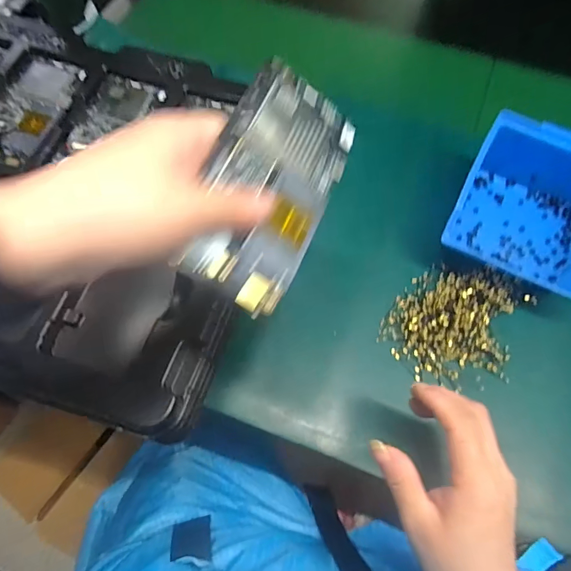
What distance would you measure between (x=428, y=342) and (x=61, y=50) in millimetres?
454

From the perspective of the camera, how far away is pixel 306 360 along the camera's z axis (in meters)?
0.340

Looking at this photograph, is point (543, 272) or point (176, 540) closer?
point (176, 540)

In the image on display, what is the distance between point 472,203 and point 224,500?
1.267 ft

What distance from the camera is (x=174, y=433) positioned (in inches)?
11.50

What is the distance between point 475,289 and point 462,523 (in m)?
0.205

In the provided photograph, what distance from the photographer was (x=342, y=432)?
12.63 inches

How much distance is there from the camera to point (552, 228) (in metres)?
0.401

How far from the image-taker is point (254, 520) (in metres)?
0.394

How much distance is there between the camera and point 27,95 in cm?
40.7

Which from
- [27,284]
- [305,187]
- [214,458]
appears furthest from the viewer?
[214,458]

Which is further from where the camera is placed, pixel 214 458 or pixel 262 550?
pixel 214 458

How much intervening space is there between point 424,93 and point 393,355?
1.236 feet

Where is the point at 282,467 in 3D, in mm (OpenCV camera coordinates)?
(-4, 221, 490)

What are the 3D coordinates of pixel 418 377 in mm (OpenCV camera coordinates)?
(109, 77, 341)

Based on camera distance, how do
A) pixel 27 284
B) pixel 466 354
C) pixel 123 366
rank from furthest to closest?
pixel 466 354, pixel 123 366, pixel 27 284

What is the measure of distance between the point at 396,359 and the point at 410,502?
0.434 ft

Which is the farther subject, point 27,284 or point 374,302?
point 374,302

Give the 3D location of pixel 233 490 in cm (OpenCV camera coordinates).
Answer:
(-5.6, 22.4, 43.6)

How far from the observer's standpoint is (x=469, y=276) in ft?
1.240

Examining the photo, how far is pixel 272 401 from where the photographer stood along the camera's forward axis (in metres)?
0.331

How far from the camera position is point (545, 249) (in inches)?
15.42

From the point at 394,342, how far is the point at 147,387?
20.2 centimetres
